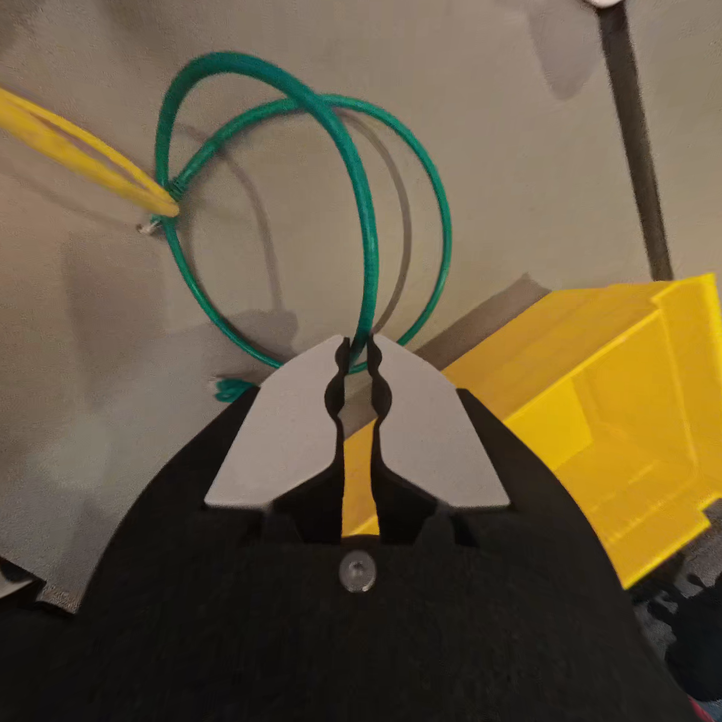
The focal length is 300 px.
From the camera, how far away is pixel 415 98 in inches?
8.04

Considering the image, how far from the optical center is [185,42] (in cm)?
17.0

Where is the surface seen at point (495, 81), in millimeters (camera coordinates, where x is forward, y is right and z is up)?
(213, 95, 196)

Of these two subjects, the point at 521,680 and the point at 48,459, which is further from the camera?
the point at 48,459

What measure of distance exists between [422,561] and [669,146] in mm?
392

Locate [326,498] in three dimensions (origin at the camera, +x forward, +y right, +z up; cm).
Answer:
(7.2, -0.8, -3.3)

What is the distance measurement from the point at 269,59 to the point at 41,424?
0.28m

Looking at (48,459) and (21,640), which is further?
(21,640)

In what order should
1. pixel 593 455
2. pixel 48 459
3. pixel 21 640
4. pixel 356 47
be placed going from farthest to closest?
pixel 593 455 > pixel 21 640 > pixel 48 459 > pixel 356 47

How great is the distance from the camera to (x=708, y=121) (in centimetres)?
26.0

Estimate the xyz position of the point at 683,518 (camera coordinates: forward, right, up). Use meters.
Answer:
(0.254, 0.270, -0.132)

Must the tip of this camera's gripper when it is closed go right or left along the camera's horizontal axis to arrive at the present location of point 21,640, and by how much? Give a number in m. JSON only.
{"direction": "left", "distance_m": 0.260}

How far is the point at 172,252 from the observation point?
0.19m

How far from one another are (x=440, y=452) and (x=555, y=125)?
28.7 centimetres

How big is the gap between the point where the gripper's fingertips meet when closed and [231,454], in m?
0.08

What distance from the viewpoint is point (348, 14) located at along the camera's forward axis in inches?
7.22

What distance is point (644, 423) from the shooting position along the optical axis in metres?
0.27

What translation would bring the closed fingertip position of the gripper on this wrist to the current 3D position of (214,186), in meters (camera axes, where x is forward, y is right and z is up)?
(0.048, -0.092, 0.101)

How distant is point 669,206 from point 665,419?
0.19m

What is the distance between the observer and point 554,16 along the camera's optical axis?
8.25 inches

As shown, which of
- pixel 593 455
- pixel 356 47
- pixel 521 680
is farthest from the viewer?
pixel 593 455

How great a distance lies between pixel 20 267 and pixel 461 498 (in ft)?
0.87

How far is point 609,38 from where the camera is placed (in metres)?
0.22

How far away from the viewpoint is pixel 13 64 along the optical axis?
157mm

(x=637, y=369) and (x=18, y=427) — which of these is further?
(x=637, y=369)

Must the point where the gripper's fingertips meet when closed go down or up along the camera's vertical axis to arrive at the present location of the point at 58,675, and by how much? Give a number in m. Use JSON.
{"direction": "down", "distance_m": 0.054}

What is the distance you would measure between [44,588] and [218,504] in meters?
0.32
